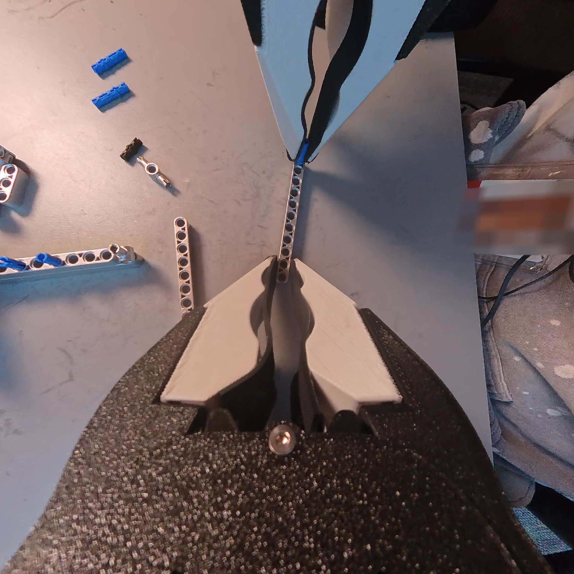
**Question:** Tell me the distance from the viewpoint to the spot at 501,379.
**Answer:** The depth is 17.0 centimetres.

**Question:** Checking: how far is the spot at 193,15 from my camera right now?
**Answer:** Maybe 17.3 centimetres.

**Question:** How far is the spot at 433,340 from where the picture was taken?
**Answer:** 16.0 centimetres.

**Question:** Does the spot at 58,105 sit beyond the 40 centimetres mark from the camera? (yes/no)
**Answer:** no

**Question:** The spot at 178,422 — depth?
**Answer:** It's about 5.9 centimetres away.

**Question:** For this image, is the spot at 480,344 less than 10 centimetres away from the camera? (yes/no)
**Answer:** no

